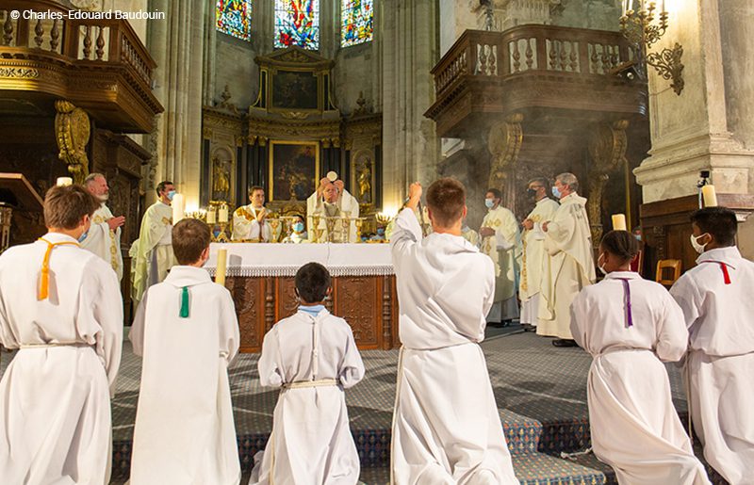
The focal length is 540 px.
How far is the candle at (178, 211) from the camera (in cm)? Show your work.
Endpoints: (175, 193), (177, 223)
Real size ≈ 24.1 cm
Apparent size = sqrt((177 - 175)^2 + (223 - 193)^2) = 30 px
Depth = focal length * real size / apparent size = 540 * 24.1 / 30 = 433.8 cm
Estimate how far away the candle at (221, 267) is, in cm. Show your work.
Endpoints: (223, 248), (219, 284)
Real size ≈ 20.6 cm
Apparent size = sqrt((223 - 219)^2 + (284 - 248)^2) = 36 px
Depth = focal length * real size / apparent size = 540 * 20.6 / 36 = 309.0 cm
